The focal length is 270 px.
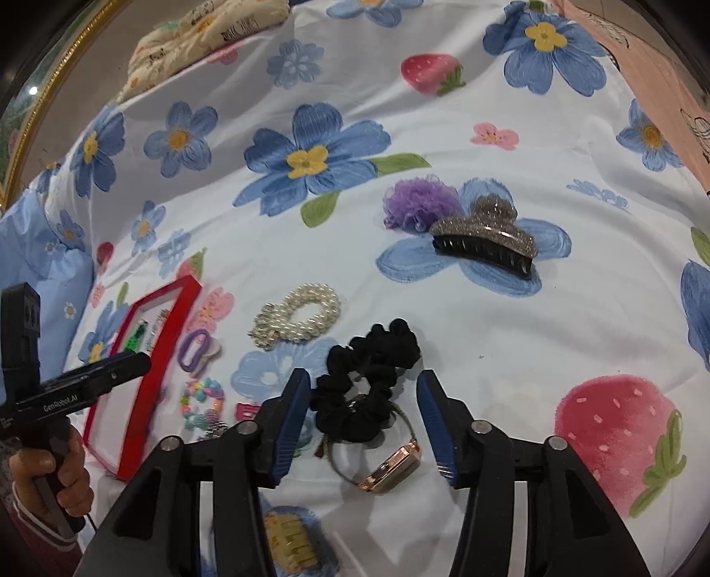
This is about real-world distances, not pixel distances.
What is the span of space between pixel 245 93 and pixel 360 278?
1.488ft

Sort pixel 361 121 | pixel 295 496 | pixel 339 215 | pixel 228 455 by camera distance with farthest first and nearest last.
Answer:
pixel 361 121
pixel 339 215
pixel 295 496
pixel 228 455

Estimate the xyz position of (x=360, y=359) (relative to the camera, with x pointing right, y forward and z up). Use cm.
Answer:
(0.0, 17.9, -3.6)

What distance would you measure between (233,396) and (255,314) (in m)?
0.086

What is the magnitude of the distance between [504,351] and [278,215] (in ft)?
1.060

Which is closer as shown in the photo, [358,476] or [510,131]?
[358,476]

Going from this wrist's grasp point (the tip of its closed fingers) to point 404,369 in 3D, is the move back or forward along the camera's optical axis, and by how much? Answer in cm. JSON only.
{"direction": "forward", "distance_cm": 4.7}

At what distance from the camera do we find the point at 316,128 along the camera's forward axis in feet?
1.374

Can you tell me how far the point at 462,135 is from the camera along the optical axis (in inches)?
13.64

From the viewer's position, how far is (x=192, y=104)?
0.351 m

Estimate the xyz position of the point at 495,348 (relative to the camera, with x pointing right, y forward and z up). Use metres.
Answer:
(0.089, 0.164, -0.029)

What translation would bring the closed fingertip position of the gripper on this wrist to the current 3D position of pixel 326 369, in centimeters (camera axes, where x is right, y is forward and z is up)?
(-2.6, 6.7, -1.1)

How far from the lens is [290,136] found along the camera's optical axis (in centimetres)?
42.6

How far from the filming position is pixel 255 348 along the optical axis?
233 millimetres

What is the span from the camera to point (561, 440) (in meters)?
0.063

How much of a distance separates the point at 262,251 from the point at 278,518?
0.936 feet

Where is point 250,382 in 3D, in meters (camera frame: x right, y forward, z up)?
(-0.093, 0.212, -0.066)

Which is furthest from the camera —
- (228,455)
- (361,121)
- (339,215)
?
(361,121)

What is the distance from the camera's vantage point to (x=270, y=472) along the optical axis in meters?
0.063

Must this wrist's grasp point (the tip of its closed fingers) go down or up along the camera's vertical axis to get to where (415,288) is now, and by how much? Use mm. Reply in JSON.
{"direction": "up", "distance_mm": 49}

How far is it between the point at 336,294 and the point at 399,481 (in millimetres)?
154

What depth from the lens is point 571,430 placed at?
0.364ft

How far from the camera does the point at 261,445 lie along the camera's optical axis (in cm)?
7.2

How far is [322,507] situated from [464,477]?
0.113m

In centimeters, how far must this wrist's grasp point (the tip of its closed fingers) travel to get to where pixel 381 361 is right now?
4.0

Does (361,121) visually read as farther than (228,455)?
Yes
